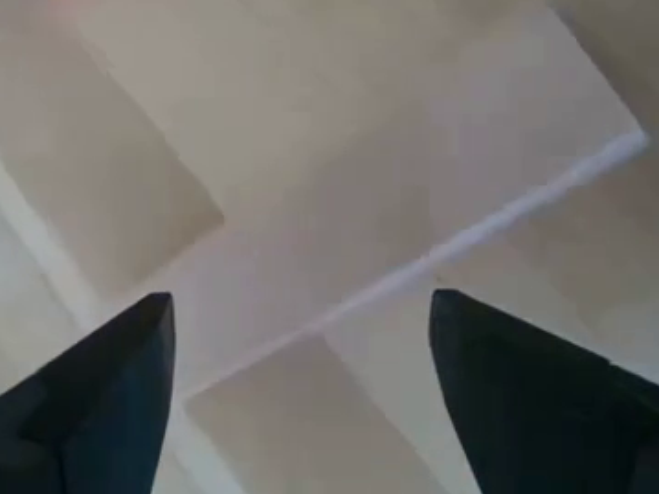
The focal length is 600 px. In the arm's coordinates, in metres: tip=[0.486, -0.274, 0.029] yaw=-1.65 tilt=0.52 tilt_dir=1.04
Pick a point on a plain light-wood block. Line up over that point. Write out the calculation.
Plain light-wood block: pixel (524, 127)
Going straight down, the gripper lands at: (356, 286)
Error right in the picture ≈ 0.032 m
Error up in the picture ≈ 0.036 m
Picture right, in the arm's axes = (cos(yaw), sin(yaw)) = (cos(-1.65), sin(-1.65)) = (-0.079, -0.997)
Picture up, in the arm's axes = (-sin(yaw), cos(yaw)) = (0.997, -0.079)
Move = error right · picture right + error up · picture up = 0.032 · (-0.079, -0.997) + 0.036 · (0.997, -0.079) = (0.033, -0.035) m
Goal = tip + move = (0.486, -0.274) + (0.033, -0.035) = (0.519, -0.309) m
Length of the move = √(0.033² + (-0.035)²) = 0.048 m
Already lined up (within 0.02 m)? 0.048 ≥ 0.02, so no
